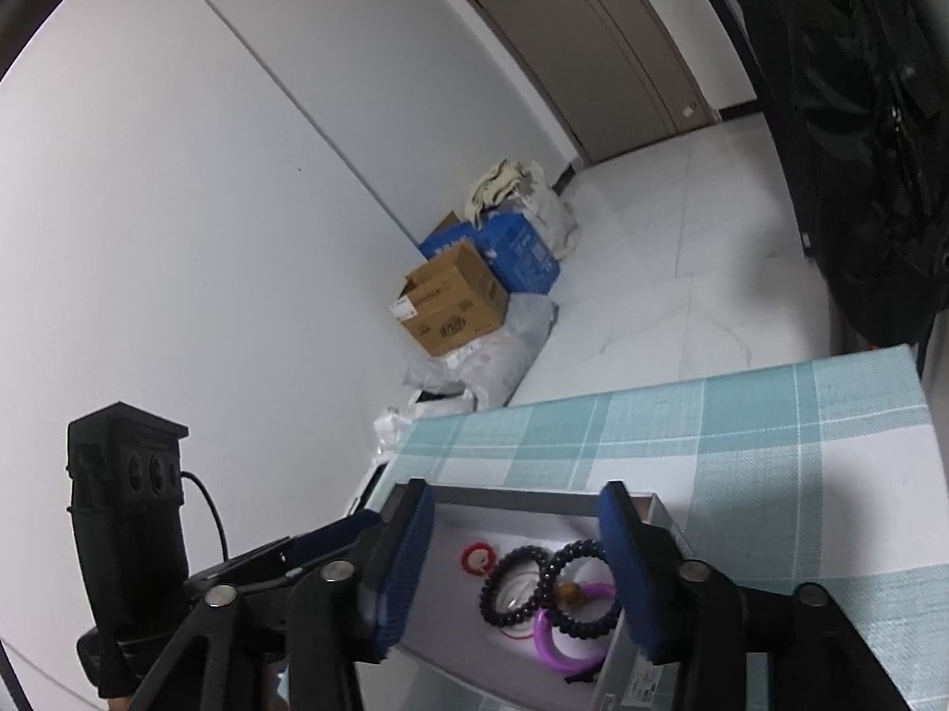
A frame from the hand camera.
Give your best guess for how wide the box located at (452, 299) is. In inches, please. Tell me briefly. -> Looks like 11.4 inches.
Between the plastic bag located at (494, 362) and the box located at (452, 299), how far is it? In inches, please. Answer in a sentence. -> That's roughly 8.2 inches.
